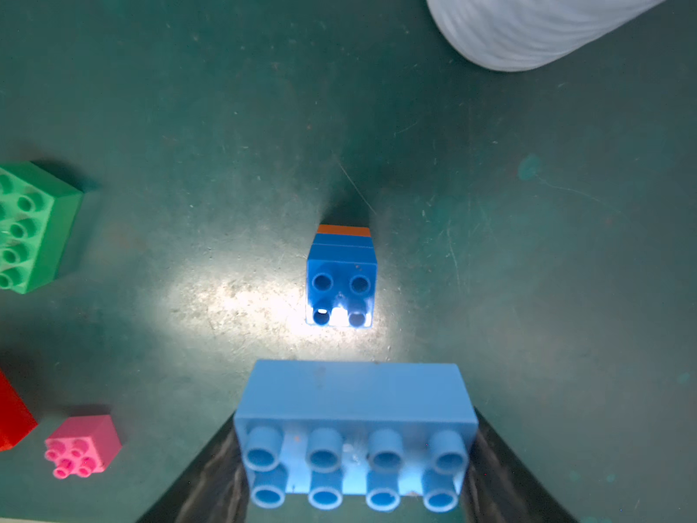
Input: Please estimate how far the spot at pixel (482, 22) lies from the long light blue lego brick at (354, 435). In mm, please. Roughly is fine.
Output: 159 mm.
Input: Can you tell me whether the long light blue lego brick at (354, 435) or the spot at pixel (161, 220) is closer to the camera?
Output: The long light blue lego brick at (354, 435).
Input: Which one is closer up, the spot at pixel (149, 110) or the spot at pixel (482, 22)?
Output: The spot at pixel (482, 22).
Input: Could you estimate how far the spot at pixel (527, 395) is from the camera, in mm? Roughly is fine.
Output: 232 mm.
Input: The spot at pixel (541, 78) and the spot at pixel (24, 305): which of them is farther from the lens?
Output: The spot at pixel (24, 305).
